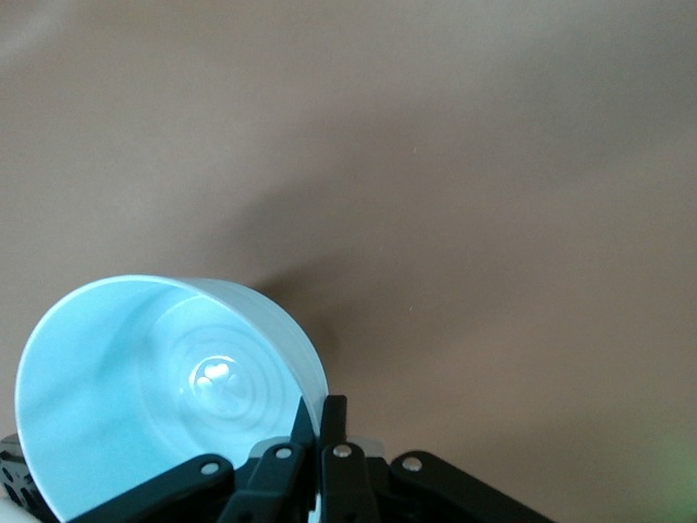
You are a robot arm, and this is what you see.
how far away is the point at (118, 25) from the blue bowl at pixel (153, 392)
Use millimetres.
Looks like 376 millimetres.
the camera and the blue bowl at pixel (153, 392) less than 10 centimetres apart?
Nope.
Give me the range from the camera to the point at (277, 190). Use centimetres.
Roughly 44.3 centimetres from the viewpoint.
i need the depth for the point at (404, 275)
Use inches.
That's 18.1 inches.
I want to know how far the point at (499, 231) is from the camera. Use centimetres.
The depth is 42.2 centimetres.
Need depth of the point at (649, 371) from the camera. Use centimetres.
Maybe 46.0 centimetres.
